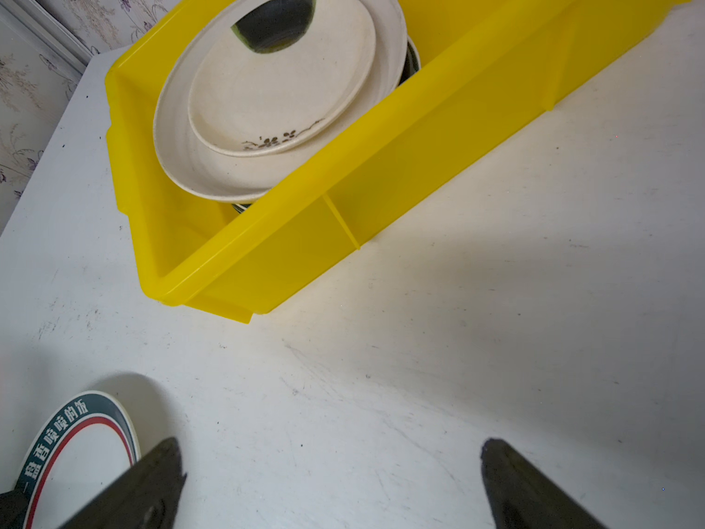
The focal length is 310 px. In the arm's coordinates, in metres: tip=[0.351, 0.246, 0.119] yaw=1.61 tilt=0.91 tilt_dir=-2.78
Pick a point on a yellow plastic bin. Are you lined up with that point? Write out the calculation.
Yellow plastic bin: at (507, 55)
Spot straight below the gripper: (394, 432)
Gap right in the picture ≈ 0.084 m
Gap up in the picture ≈ 0.164 m
Picture right, in the arm's axes = (cos(yaw), sin(yaw)) = (cos(1.61), sin(1.61)) = (-0.039, 0.999)
Picture up, in the arm's axes = (-sin(yaw), cos(yaw)) = (-0.999, -0.039)
Move = gap right · picture right + gap up · picture up = 0.084 · (-0.039, 0.999) + 0.164 · (-0.999, -0.039) = (-0.167, 0.078) m
New position = tip + move = (0.351, 0.246) + (-0.167, 0.078) = (0.184, 0.324) m
Length of the move = √((-0.167)² + 0.078²) = 0.184 m
Lined up (within 0.02 m)? 0.184 ≥ 0.02, so no
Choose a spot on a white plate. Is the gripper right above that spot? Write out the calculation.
White plate: at (219, 177)
Spot straight below the gripper: (394, 432)
Gap right in the picture ≈ -0.108 m
Gap up in the picture ≈ 0.166 m
Picture right, in the arm's axes = (cos(yaw), sin(yaw)) = (cos(1.61), sin(1.61)) = (-0.039, 0.999)
Picture up, in the arm's axes = (-sin(yaw), cos(yaw)) = (-0.999, -0.039)
Move = gap right · picture right + gap up · picture up = -0.108 · (-0.039, 0.999) + 0.166 · (-0.999, -0.039) = (-0.162, -0.114) m
New position = tip + move = (0.351, 0.246) + (-0.162, -0.114) = (0.189, 0.132) m
Length of the move = √((-0.162)² + (-0.114)²) = 0.198 m
Lined up (within 0.02 m)? 0.198 ≥ 0.02, so no
